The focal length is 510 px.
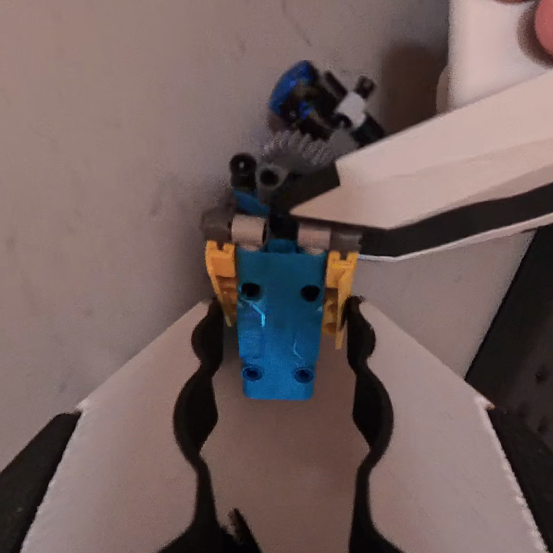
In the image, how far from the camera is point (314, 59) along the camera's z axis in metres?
0.177

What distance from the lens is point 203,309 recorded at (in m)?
0.124

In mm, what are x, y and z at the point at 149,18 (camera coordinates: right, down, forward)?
(-34, -67, 149)

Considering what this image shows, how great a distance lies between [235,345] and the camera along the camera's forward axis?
17.7cm

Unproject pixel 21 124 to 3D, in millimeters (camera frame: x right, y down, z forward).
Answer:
(-63, -36, 136)

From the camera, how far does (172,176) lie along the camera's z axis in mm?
158

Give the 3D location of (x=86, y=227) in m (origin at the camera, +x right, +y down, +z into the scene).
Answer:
(-0.053, -0.012, 0.147)

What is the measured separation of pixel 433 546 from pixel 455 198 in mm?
71

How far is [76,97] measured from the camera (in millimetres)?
142

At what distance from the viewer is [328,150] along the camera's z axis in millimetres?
140

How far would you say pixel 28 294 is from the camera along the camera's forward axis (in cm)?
14.1

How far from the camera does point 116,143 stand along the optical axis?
148mm

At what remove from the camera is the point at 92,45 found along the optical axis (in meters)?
0.143
